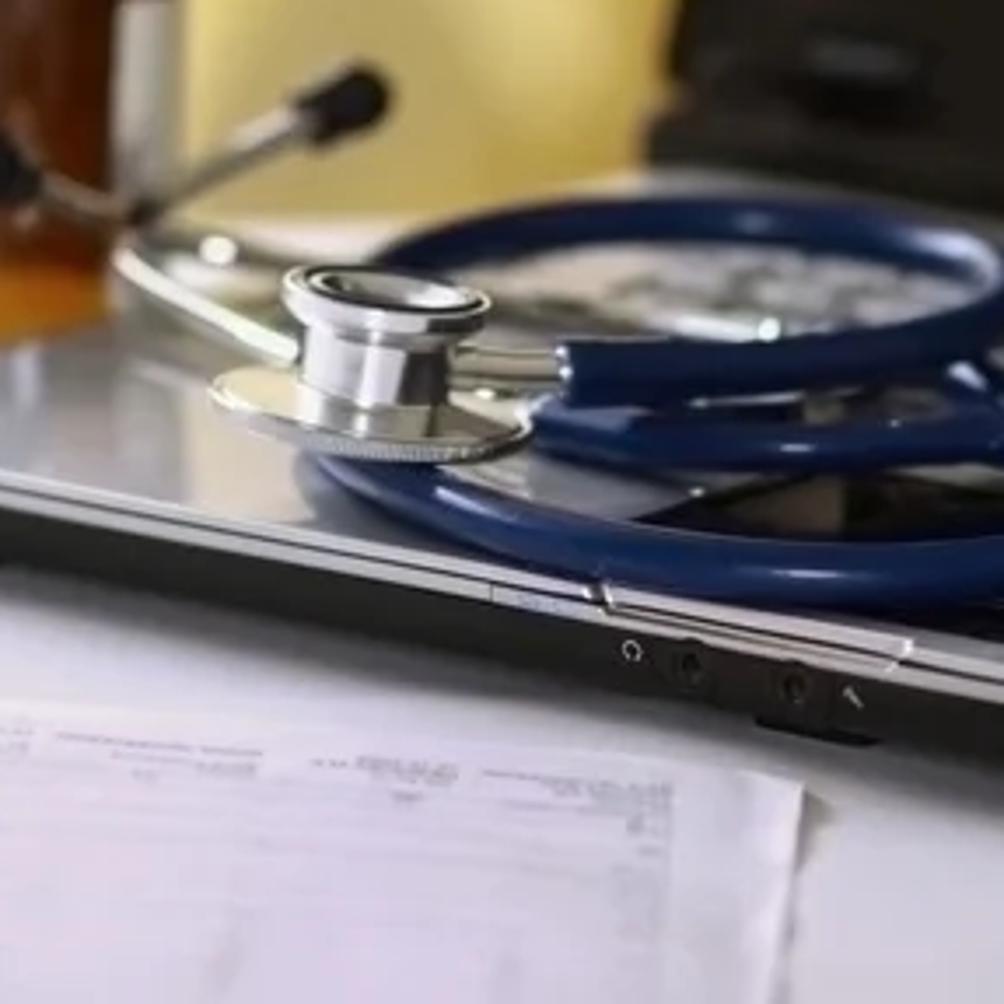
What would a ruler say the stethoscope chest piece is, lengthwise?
around 43 mm
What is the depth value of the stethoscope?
around 745 mm
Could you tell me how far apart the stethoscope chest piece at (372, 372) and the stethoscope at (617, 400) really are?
around 37 mm
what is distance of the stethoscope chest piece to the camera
around 731 mm
